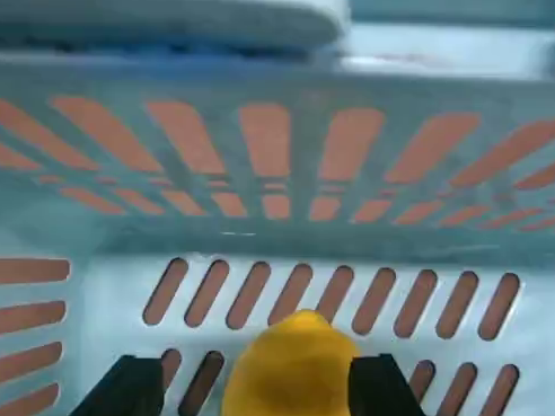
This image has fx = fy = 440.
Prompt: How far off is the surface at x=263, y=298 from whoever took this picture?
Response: 22.7 centimeters

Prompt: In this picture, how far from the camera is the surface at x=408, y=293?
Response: 22.5 centimeters

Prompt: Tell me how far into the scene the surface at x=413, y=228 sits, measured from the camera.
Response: 21.1 centimeters

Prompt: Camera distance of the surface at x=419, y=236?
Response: 22.1 centimeters

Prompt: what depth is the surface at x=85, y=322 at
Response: 22.0 centimeters

